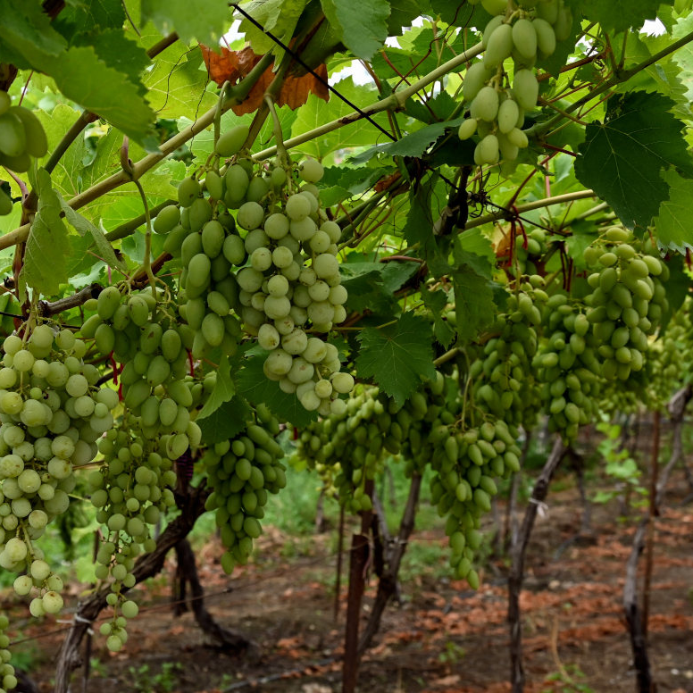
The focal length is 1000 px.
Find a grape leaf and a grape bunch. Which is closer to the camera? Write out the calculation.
Grape leaf: pixel (633, 156), depth ≈ 101.6 cm
Grape bunch: pixel (36, 449), depth ≈ 84.8 cm
Depths: 84.8 < 101.6
Closer: grape bunch
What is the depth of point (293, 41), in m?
0.899
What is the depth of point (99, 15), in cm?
89.2
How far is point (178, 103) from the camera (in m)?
1.143
